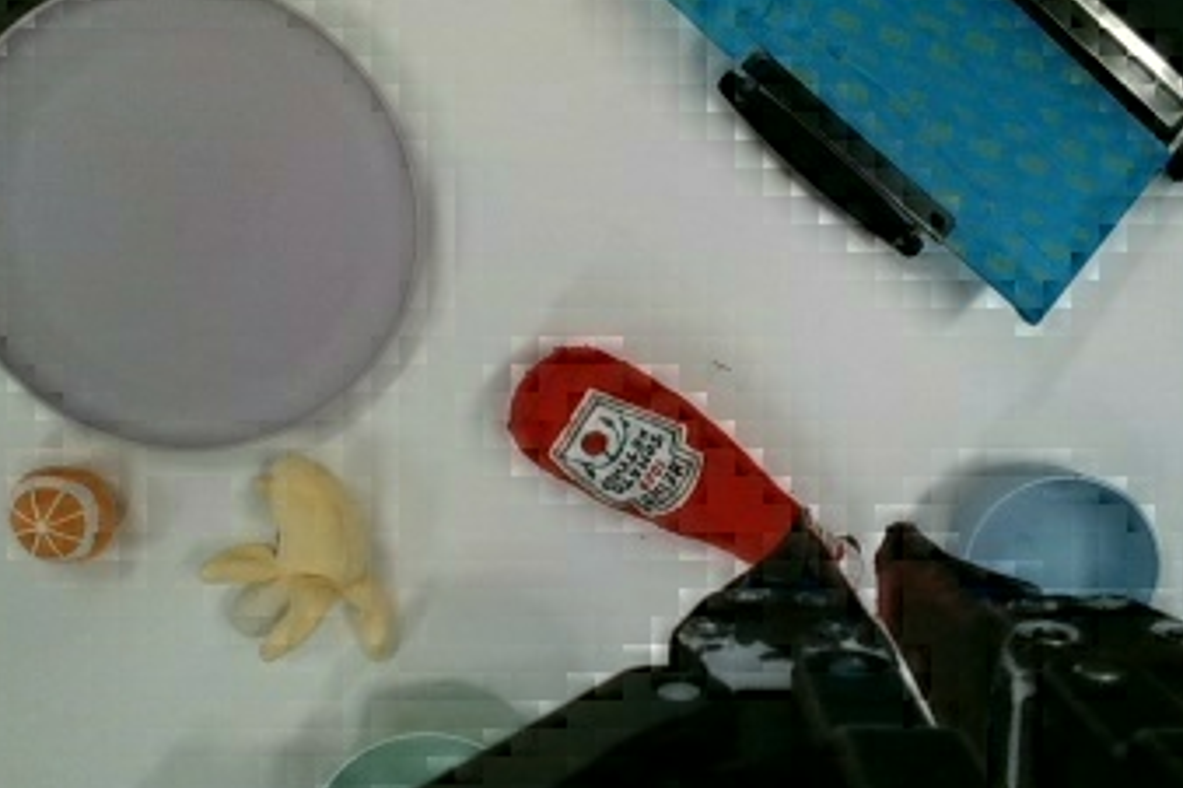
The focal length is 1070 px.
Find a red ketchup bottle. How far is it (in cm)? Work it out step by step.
Pixel: (603, 425)
Edges: (627, 512), (687, 405)
Span in the image = sqrt((687 - 627)^2 + (512 - 405)^2) = 123 px
True span ≈ 5.6 cm
Distance = focal length * true span / span in the image = 1070 * 5.6 / 123 = 48.7 cm
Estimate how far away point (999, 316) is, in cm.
52.7
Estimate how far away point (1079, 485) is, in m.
0.523
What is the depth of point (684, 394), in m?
0.515
